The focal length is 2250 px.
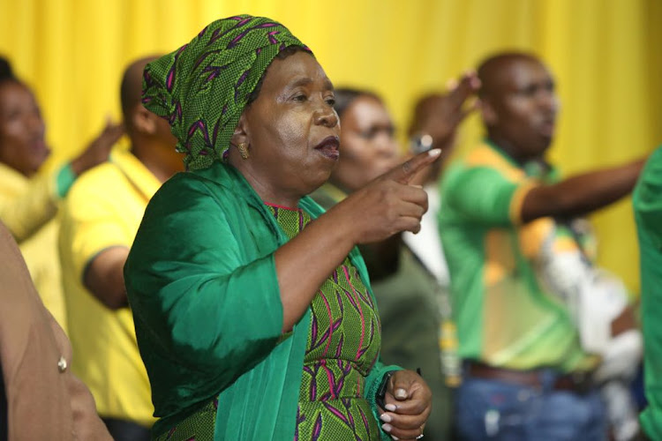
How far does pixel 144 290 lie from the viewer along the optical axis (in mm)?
3541

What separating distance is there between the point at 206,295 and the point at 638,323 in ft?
21.2

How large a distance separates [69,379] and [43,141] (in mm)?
5064

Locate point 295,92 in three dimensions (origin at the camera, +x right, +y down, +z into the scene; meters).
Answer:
(-0.06, -0.22, 3.90)

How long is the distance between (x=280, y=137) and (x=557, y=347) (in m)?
4.07

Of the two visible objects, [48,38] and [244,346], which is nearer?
[244,346]

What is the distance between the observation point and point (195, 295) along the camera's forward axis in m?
3.40

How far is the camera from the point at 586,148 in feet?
42.7

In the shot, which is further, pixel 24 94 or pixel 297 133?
pixel 24 94

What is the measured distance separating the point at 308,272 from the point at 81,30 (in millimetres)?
7518

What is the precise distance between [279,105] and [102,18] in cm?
707

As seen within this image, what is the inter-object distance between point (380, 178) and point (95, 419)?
0.60m

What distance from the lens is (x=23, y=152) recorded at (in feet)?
27.4

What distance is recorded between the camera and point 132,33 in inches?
426

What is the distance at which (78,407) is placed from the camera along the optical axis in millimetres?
3527

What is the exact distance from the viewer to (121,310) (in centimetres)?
585

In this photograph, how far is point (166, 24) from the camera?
35.3 feet

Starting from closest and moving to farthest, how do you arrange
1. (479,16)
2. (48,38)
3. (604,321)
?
(604,321)
(48,38)
(479,16)

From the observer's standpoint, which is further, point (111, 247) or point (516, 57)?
point (516, 57)

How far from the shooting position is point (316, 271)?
3.46m

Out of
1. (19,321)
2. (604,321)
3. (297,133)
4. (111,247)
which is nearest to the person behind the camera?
(19,321)

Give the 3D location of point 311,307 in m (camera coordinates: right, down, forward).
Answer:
(-0.03, 0.14, 3.71)

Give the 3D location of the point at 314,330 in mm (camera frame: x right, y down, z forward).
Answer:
(-27, 180, 3702)
